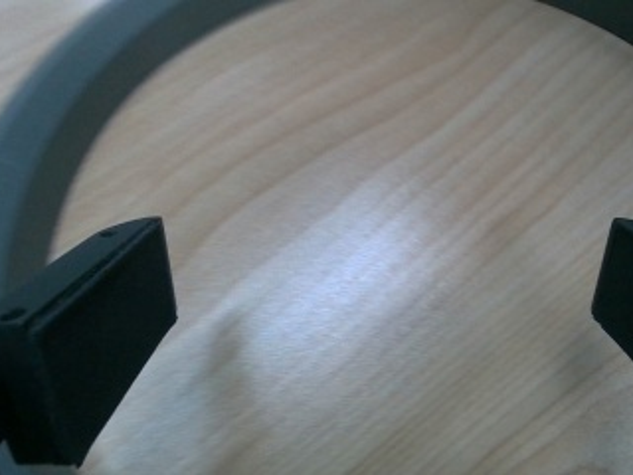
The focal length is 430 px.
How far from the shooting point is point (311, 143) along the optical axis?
14.5 centimetres

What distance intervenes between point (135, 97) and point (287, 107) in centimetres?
5.5

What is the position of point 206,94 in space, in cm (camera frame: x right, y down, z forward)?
(-3.9, -5.1, 15.7)

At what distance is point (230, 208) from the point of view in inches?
5.38

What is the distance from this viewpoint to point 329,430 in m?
0.108

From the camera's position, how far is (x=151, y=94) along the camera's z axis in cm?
15.9

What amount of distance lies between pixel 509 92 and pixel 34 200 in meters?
0.156

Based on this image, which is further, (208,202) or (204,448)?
(208,202)

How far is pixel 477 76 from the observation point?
0.153 metres

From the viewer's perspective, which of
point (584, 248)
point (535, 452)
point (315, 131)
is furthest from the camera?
point (315, 131)

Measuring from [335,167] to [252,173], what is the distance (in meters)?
0.027

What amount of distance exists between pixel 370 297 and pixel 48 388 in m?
0.080

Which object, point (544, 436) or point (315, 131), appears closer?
point (544, 436)

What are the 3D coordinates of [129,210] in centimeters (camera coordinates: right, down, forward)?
(-5.8, -0.8, 13.9)

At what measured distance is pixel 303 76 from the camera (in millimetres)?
158

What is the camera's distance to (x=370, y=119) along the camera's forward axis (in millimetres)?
148

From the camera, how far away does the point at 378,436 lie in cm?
10.6

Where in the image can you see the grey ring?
(26, 157)
